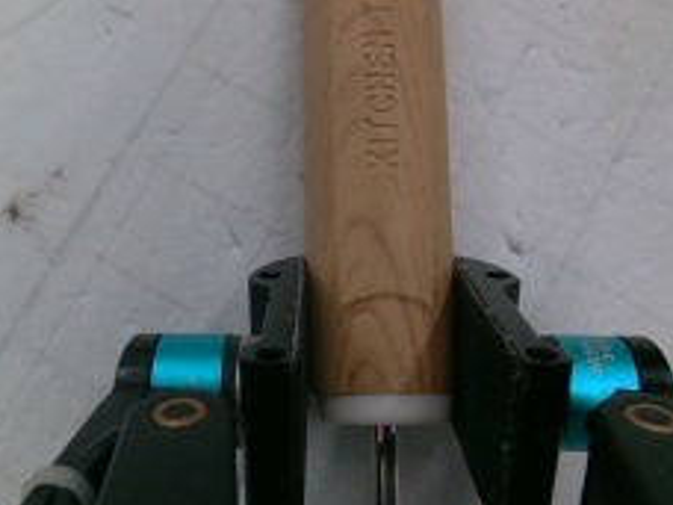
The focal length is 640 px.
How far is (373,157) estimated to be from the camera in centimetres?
8.6

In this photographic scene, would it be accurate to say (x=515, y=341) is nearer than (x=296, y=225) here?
Yes

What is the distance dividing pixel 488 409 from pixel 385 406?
1.3 cm

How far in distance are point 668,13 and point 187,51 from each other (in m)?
0.09

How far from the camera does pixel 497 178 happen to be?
0.12m

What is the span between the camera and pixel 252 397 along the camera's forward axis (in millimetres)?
69

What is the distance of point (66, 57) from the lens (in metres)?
0.12

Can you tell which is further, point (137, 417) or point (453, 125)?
point (453, 125)

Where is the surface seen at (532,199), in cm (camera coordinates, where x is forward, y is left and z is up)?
(11.6, -3.5, 0.9)

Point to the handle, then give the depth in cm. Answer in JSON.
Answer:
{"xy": [376, 149], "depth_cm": 8.6}

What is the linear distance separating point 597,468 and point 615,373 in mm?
11

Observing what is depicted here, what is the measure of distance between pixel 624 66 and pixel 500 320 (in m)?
0.07

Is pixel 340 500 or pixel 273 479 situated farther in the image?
pixel 340 500

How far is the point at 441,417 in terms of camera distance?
3.25 inches

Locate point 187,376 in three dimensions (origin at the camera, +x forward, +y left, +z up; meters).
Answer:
(0.073, 0.017, -0.014)

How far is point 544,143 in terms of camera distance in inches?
4.66

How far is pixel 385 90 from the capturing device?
3.48 inches

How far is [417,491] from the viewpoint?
99 mm
